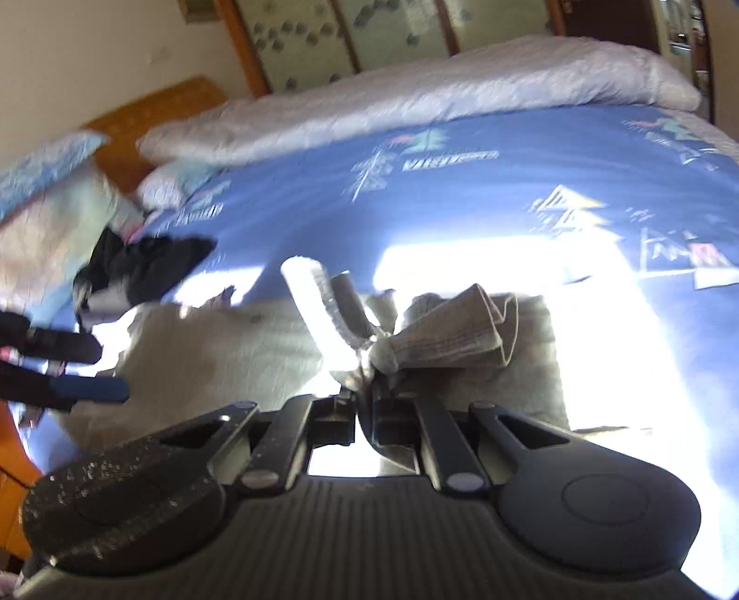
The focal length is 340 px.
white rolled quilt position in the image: (416, 91)
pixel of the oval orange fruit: not in this picture
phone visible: no
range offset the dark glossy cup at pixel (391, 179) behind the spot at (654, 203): not in frame
